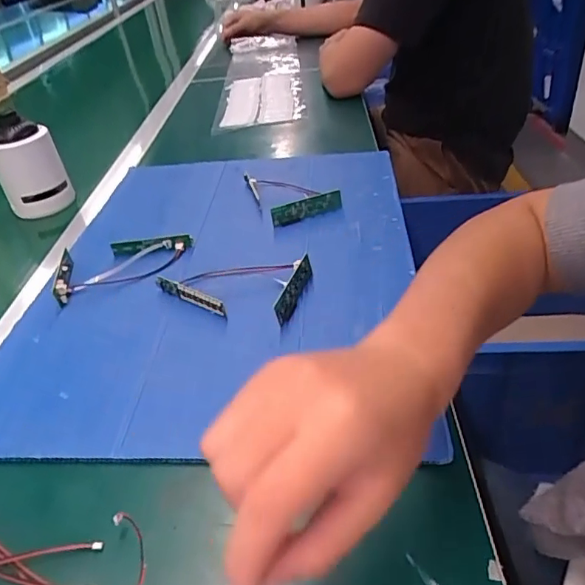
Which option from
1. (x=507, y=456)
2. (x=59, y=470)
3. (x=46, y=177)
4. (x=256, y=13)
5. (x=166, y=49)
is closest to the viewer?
(x=59, y=470)

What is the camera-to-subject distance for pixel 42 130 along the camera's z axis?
611mm

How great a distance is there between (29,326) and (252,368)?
208mm

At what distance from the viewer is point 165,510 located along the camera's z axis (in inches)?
12.36

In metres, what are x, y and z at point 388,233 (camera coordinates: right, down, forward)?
(0.099, -0.061, 0.530)

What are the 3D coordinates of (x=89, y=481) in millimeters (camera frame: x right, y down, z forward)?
(-132, 123, 334)

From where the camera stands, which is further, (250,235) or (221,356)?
(250,235)

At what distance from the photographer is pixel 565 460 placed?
76.0cm

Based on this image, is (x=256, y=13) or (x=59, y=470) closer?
(x=59, y=470)

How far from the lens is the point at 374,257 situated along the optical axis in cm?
49.9

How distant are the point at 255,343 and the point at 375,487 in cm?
24.4

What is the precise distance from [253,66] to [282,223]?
718mm

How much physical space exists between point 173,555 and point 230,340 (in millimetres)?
181

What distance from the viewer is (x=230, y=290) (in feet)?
1.563

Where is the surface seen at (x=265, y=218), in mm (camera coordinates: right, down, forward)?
(-30, -83, 579)

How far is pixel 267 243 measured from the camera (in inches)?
21.73

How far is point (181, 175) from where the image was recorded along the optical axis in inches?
28.70

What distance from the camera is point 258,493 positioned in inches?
6.95

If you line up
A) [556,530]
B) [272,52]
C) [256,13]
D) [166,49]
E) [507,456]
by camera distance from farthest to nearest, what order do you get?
[166,49] > [256,13] > [272,52] > [507,456] > [556,530]

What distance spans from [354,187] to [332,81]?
1.595ft

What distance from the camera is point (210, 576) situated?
0.284m

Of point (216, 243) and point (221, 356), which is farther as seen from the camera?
point (216, 243)

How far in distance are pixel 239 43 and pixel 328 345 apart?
0.952 m
